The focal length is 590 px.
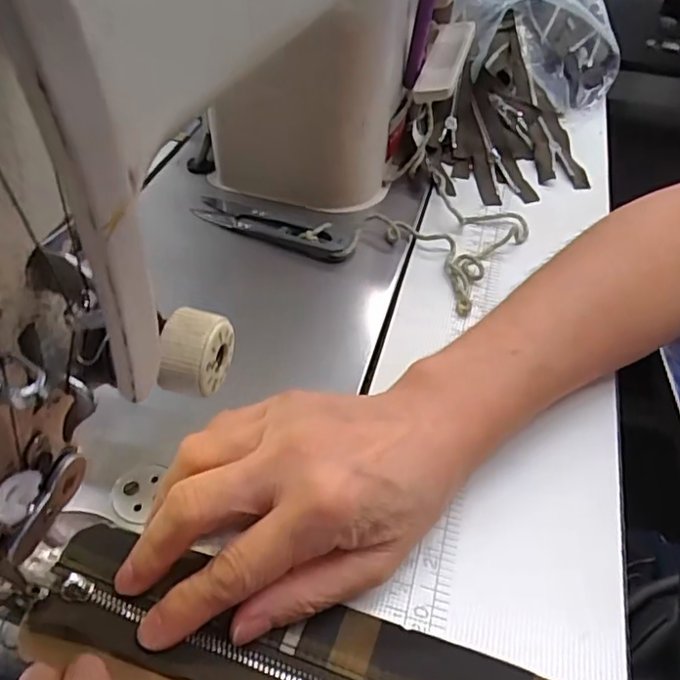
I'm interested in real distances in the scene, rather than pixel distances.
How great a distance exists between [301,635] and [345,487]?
6.0 cm

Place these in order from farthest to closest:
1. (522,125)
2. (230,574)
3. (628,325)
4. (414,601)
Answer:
(522,125) > (628,325) > (414,601) > (230,574)

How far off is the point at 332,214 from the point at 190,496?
22.9cm

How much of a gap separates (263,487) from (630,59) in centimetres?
255.8

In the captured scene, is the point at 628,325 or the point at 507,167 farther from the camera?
the point at 507,167

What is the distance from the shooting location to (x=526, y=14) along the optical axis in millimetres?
483

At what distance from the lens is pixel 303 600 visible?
20.4 centimetres

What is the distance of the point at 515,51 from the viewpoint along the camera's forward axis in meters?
0.519

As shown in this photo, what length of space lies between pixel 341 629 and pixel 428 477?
0.063m

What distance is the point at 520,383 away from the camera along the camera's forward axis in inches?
9.94

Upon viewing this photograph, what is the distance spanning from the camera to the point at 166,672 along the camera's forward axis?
201 mm

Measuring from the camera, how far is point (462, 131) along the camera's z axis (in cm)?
43.8

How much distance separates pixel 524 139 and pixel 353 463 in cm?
34.7

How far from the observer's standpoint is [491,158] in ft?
1.383

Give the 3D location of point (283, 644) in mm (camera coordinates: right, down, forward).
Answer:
(-20, 107, 209)

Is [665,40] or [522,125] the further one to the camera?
[665,40]

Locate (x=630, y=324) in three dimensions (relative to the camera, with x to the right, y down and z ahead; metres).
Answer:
(0.137, -0.007, 0.279)

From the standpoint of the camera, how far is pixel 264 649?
0.207 metres

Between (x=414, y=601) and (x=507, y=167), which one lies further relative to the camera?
(x=507, y=167)

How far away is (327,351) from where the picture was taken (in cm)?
35.9

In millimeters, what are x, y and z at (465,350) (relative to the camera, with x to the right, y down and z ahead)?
(55, 5, 262)

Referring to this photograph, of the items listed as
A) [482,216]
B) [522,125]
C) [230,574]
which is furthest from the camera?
[522,125]

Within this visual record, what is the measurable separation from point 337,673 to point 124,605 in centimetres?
8.1
